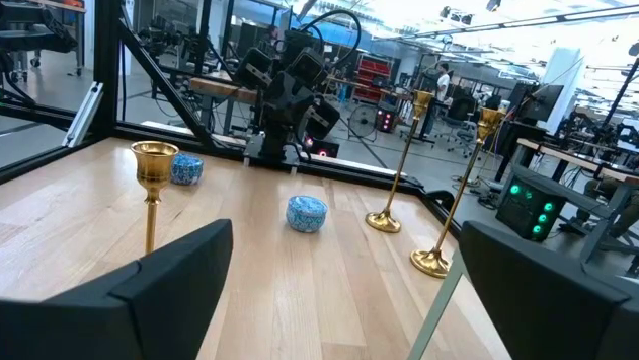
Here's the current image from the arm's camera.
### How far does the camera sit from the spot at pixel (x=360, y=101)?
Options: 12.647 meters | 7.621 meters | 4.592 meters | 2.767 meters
4.592 meters

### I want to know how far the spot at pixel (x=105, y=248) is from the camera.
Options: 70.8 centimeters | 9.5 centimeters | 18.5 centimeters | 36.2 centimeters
36.2 centimeters

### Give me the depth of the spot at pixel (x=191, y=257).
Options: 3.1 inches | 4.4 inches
3.1 inches

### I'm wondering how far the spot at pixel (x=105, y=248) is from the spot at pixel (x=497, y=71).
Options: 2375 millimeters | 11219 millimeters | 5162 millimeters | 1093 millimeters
5162 millimeters

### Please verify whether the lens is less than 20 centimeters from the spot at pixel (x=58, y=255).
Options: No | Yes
No

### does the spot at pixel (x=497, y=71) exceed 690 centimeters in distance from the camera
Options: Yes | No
No

